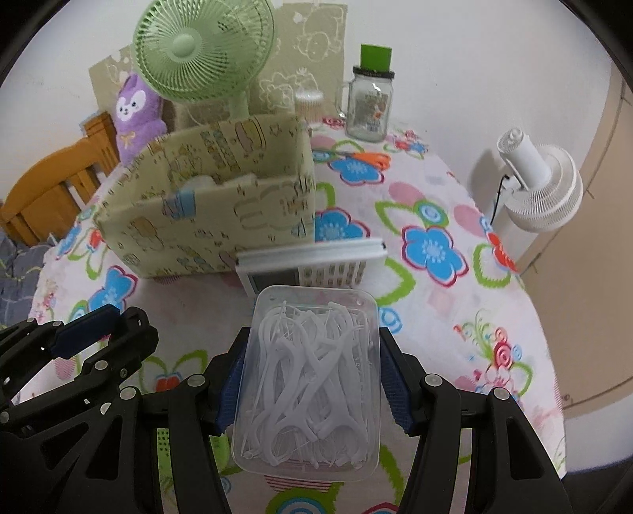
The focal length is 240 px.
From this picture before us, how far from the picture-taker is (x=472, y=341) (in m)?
0.184

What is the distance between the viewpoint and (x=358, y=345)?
0.104m

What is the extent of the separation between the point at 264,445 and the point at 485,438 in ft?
0.266

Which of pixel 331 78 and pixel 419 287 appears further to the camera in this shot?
pixel 331 78

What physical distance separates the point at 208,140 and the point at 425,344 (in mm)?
316

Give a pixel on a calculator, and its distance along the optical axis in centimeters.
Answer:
(313, 267), 18.8 centimeters

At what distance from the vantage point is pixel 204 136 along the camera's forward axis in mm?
237

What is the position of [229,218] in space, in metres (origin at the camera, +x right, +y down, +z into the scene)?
(-0.061, -0.037, 0.164)

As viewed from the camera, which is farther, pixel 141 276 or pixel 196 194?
pixel 141 276

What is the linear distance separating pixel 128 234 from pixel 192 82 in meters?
0.227

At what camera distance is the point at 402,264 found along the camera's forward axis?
233 millimetres

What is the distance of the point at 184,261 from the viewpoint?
0.658ft

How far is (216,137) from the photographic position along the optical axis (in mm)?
241

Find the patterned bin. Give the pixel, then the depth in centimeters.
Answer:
(206, 210), 15.4 centimeters

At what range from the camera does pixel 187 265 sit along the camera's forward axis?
0.675 feet

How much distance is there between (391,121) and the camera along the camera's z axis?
1.557 feet

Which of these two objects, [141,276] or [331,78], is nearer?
[141,276]

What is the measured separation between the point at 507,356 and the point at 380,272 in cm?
16.0

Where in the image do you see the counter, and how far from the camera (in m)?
(435, 190), 0.311 m

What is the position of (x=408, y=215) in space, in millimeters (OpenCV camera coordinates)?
(114, -67, 276)
